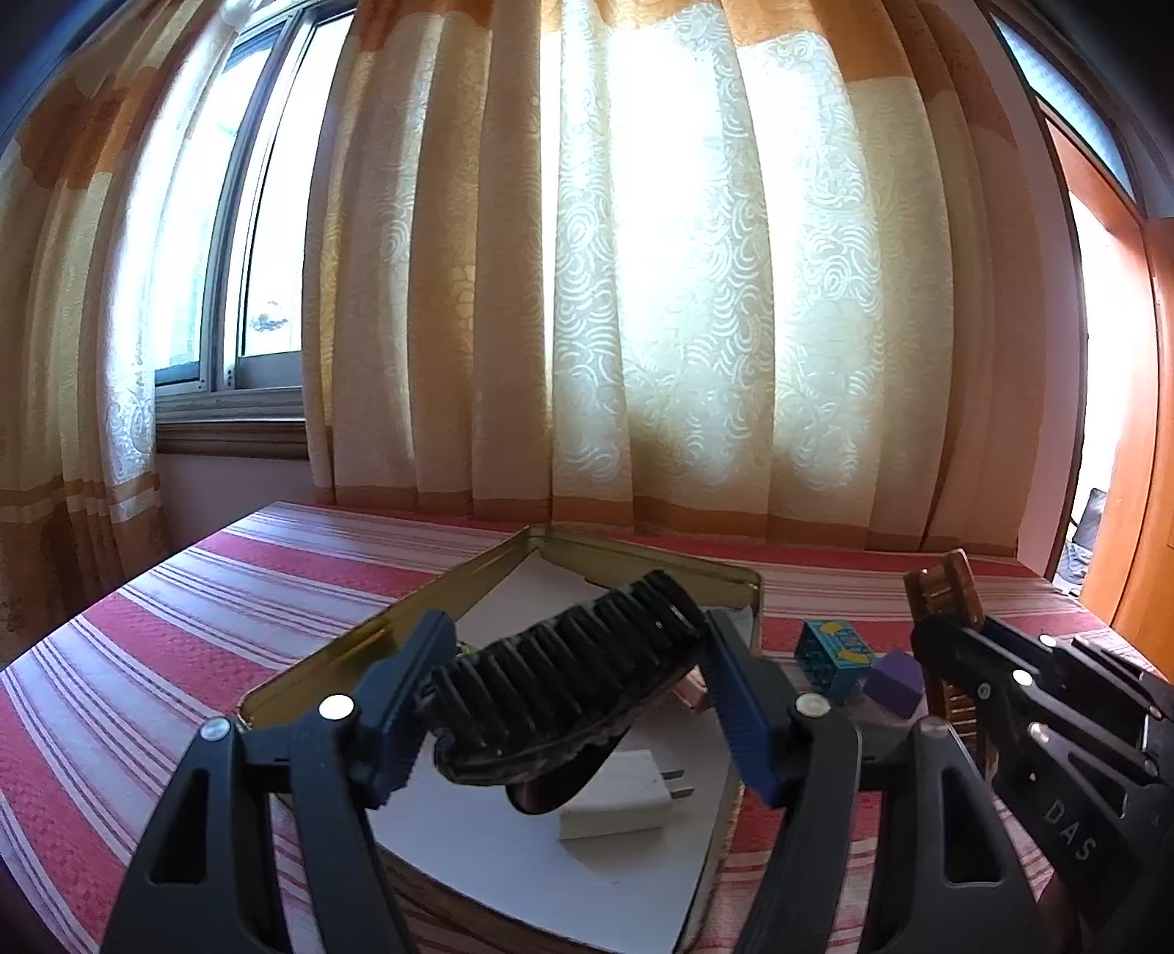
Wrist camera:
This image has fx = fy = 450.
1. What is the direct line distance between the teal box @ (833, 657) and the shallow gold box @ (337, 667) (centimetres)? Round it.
29
